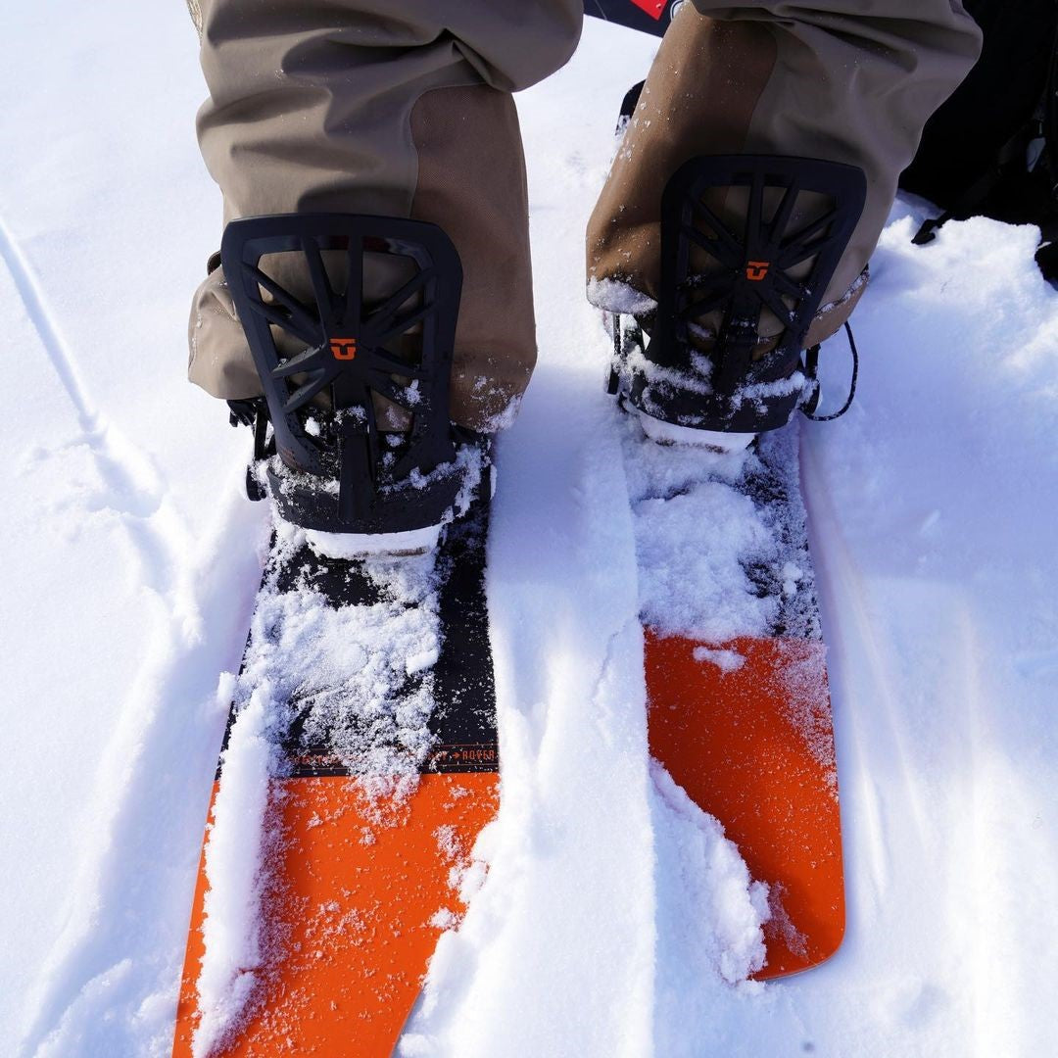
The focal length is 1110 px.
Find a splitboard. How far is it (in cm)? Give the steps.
Position in the image: (762, 721)
Edges: (757, 441), (783, 975)
Span in pixels = sqrt((783 - 757)^2 + (975 - 441)^2) = 535 px
True span ≈ 38.0 cm
Distance from the camera = focal length * true span / span in pixels = 1110 * 38.0 / 535 = 78.8 cm
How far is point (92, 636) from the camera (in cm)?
79.2
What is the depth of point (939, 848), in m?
0.738
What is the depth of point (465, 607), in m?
0.829
